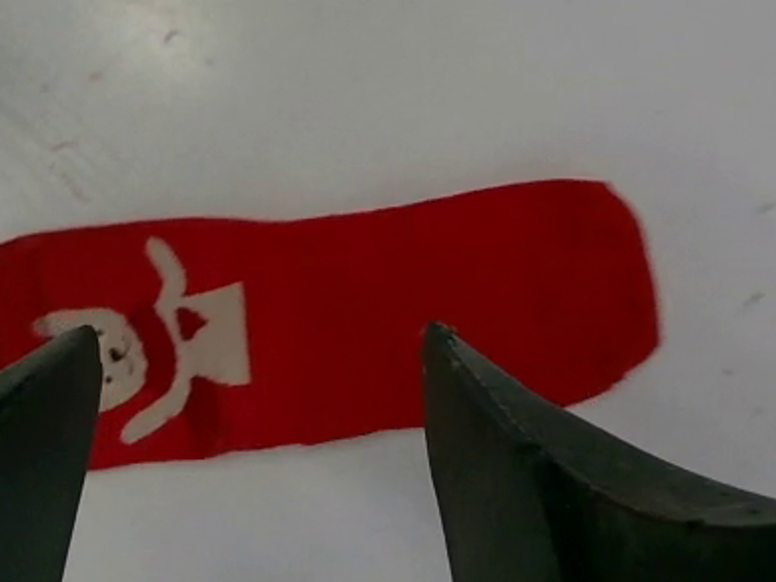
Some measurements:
**Question:** Does 12 centimeters of forward motion undershoot the red sock, in terms of where the gripper's fingertips end up? Reply YES or NO.
**Answer:** NO

**Question:** Which direction must the red sock be moved, horizontally, to be centred in the photograph?
**Answer:** right

